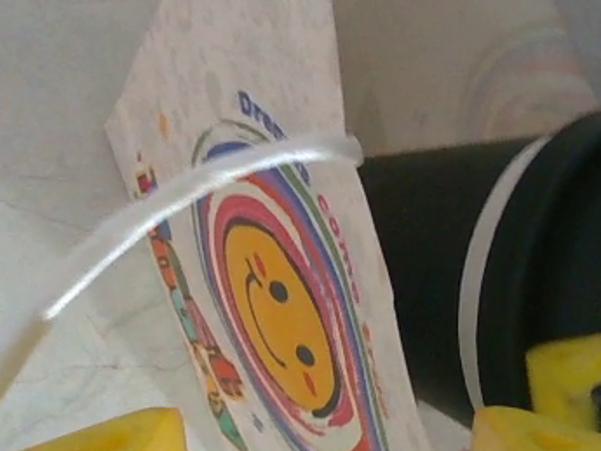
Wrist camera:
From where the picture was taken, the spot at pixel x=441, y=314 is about 5.6 inches away.
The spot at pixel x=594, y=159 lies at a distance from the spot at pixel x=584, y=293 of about 1.2 inches.
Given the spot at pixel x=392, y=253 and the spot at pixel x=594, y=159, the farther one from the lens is the spot at pixel x=392, y=253.
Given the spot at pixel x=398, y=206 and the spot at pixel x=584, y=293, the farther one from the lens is the spot at pixel x=398, y=206.
